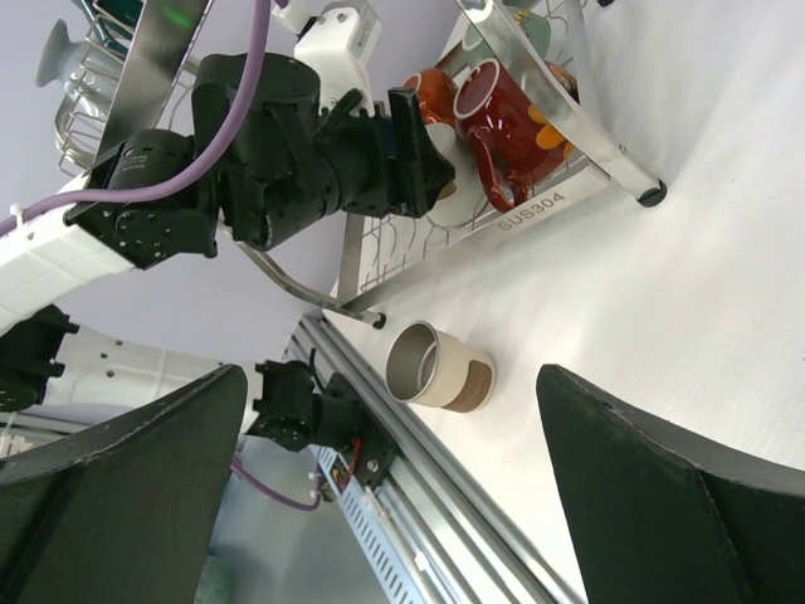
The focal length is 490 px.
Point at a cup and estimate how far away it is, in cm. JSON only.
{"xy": [437, 371], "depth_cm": 42.5}
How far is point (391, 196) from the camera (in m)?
0.396
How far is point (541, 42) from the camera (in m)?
0.489
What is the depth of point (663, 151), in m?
0.408
